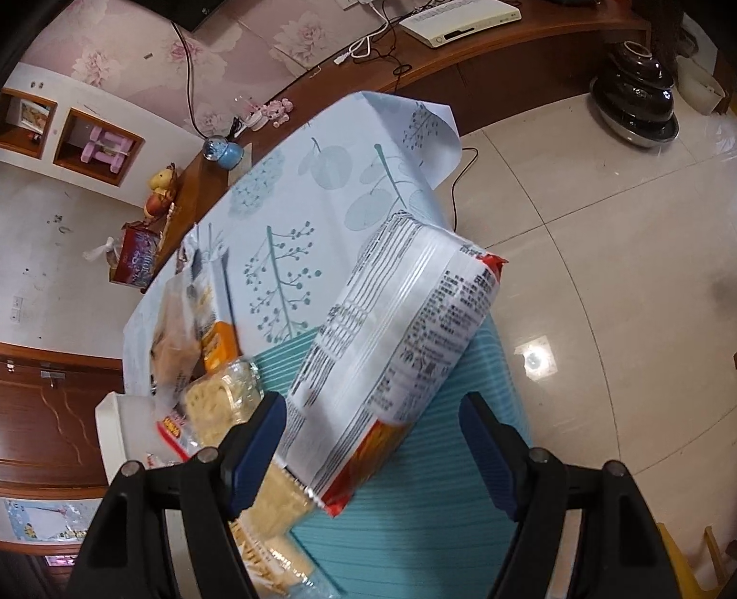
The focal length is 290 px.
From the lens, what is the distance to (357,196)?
0.202 meters

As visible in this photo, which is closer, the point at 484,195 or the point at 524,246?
the point at 524,246

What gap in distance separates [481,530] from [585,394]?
2.359 ft

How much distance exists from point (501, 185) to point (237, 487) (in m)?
0.980

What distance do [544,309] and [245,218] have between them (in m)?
0.753

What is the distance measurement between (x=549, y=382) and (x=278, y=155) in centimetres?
79.1

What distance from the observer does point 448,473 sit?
136 mm

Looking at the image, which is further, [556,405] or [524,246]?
[524,246]

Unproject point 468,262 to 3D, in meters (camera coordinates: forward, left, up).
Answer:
(0.115, -0.041, 0.016)

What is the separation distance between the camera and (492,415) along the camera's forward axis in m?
0.089

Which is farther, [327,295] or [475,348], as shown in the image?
[327,295]

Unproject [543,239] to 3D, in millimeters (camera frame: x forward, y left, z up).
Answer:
(732, -507, 182)

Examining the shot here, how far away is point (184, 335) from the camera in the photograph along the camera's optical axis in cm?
20.6

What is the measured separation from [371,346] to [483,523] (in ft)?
0.404

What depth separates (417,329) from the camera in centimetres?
11.5

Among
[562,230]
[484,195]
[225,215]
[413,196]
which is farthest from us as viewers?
[484,195]

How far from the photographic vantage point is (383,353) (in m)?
0.117

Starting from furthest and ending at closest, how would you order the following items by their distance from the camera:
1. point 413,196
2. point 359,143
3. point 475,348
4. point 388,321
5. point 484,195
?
point 484,195, point 359,143, point 413,196, point 475,348, point 388,321

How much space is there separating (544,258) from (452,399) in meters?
0.758

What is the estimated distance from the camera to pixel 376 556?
14.3 centimetres

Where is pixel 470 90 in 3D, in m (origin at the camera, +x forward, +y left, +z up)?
(0.686, -0.306, 0.645)

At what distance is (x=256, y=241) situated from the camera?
0.835 ft

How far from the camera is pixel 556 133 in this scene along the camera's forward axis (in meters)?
0.736
